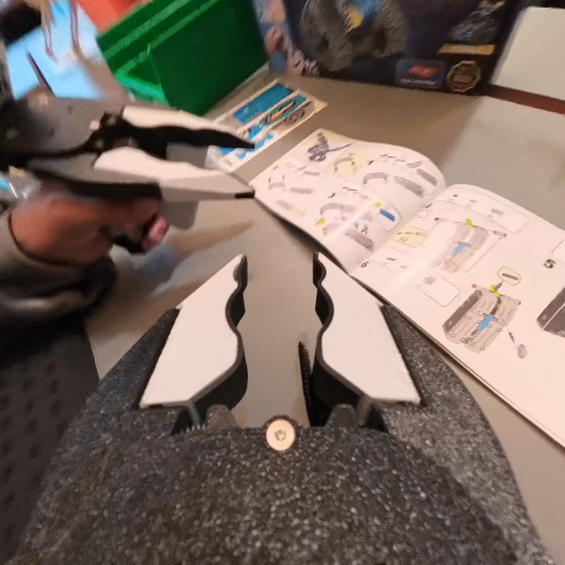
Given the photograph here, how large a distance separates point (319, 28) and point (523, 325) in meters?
0.40

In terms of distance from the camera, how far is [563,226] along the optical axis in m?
0.18

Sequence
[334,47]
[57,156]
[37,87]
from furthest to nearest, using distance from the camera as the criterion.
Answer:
[37,87], [334,47], [57,156]

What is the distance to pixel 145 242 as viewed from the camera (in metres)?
0.24

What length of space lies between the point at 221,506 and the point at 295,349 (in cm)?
15.7

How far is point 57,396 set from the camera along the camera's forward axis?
8.35 inches

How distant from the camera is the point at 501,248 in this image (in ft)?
0.59

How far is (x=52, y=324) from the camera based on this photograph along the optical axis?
25.5 centimetres

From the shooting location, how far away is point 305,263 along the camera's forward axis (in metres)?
0.23

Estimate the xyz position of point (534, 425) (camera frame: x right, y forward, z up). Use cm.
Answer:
(14.7, 14.1, -8.4)

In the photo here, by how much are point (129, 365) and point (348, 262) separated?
0.578 ft

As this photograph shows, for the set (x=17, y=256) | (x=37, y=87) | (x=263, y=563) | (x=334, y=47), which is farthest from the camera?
(x=37, y=87)

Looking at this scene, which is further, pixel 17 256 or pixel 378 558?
pixel 17 256

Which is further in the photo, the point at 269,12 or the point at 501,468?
the point at 269,12

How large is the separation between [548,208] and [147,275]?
0.38 metres

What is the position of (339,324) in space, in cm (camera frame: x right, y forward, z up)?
(2.0, 8.5, -1.5)

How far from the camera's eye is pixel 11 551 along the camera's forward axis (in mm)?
165

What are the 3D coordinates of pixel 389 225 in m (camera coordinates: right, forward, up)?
(0.095, 0.213, 0.051)

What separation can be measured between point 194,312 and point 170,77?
0.41 meters

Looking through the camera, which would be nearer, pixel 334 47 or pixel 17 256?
pixel 17 256

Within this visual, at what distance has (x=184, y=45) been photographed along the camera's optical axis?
32.9cm

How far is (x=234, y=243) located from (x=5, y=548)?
28.1cm

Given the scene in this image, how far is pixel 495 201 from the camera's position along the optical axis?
0.19 m
